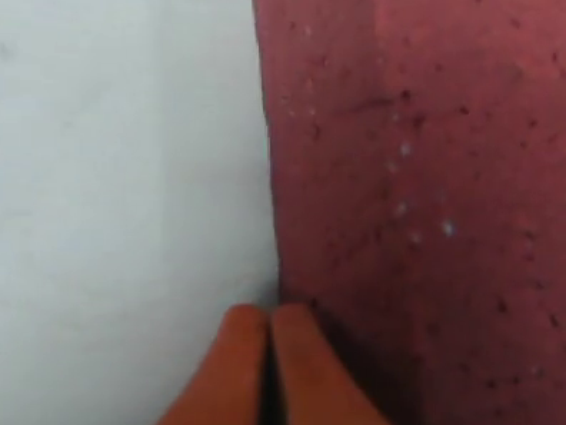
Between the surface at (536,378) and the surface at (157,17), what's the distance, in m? 0.091m
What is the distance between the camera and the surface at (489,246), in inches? 4.0in
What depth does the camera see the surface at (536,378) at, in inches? 4.0in
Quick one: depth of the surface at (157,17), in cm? 13.3cm
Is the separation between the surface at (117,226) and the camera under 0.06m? No
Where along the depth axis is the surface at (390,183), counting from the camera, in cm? 9.9cm
